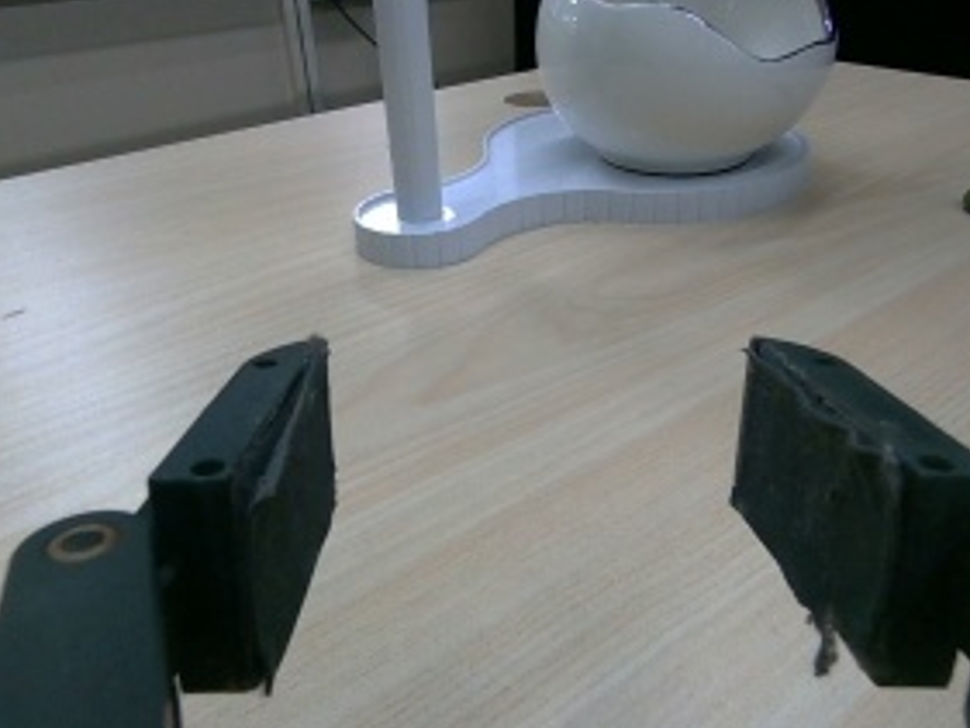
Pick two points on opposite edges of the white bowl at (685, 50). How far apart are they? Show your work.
True size ≈ 12.3 cm
Edge pixels: (542, 7), (807, 108)
Apparent size = √((807 − 542)² + (108 − 7)²) = 284 px
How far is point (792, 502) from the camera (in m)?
0.09
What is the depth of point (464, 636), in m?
0.15
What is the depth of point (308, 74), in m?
1.54
